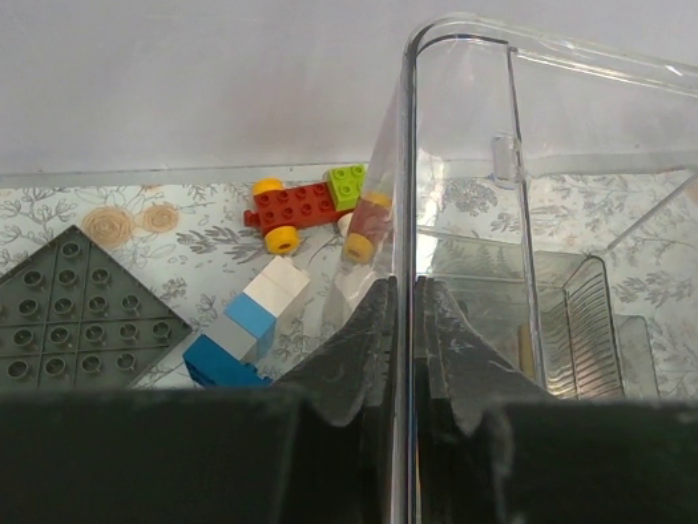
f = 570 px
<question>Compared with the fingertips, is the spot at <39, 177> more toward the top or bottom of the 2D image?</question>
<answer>The spot at <39, 177> is nearer the top of the 2D image than the fingertips.</answer>
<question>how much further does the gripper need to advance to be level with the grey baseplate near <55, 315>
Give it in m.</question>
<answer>Around 0.132 metres to go.</answer>
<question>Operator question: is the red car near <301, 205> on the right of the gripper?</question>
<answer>no</answer>
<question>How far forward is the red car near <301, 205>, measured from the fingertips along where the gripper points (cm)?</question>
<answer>24.0 centimetres along the approach axis.</answer>
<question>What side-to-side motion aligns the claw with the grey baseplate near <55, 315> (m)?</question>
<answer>Roughly 0.266 metres to the left.</answer>
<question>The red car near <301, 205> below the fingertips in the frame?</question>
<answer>No.</answer>
